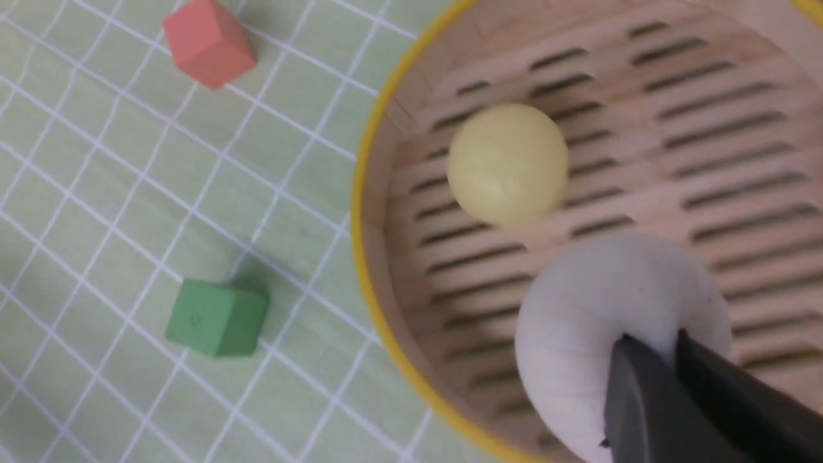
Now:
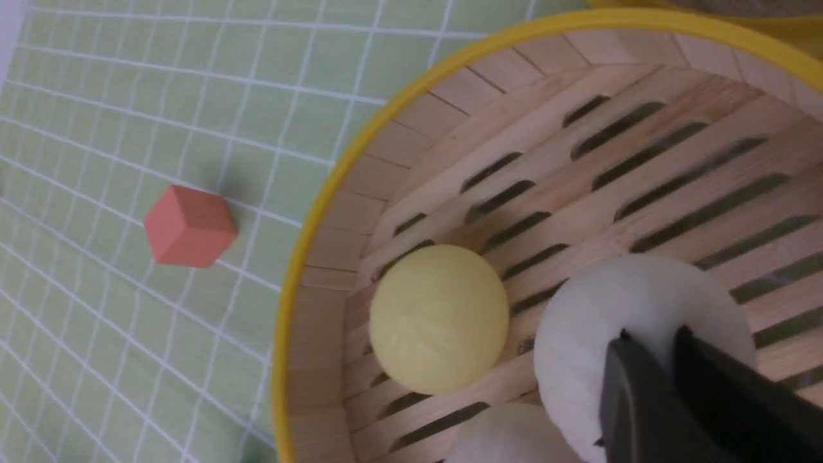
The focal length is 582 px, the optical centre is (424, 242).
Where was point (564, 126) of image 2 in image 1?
[629, 38]
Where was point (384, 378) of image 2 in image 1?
[421, 212]
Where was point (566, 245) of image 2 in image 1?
[614, 134]
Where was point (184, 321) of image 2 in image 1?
[176, 137]
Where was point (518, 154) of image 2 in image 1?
[584, 51]
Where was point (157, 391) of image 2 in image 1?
[130, 200]
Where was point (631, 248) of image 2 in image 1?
[666, 144]
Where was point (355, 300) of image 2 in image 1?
[408, 144]
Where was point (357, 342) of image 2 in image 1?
[403, 181]
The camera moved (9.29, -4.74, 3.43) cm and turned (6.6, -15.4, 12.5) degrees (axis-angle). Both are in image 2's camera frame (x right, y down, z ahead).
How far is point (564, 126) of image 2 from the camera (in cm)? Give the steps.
In image 1: (629, 38)
Lens distortion: small
With the camera's turn undone = (629, 38) rotated by (-6.6, 15.4, -12.5) degrees = (764, 29)
Parallax in x = 764 - 564 = 200 px
Pixels from centre = 764 - 424 = 340 px
Depth = (focal length × move right - pixels from centre × move ahead) / parallax = (582 × 9.29 - 340 × 3.43) / 200 = (5406.78 - 1166.2) / 200 = 4240.58 / 200 = 21.2 cm
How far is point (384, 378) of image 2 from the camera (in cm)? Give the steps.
In image 1: (421, 212)
Lens distortion: small
With the camera's turn undone = (421, 212) rotated by (-6.6, 15.4, -12.5) degrees = (581, 263)
Parallax in x = 581 - 384 = 197 px
Pixels from centre = 581 - 424 = 157 px
Depth = (focal length × move right - pixels from centre × move ahead) / parallax = (582 × 9.29 - 157 × 3.43) / 197 = (5406.78 - 538.51) / 197 = 4868.27 / 197 = 24.7 cm
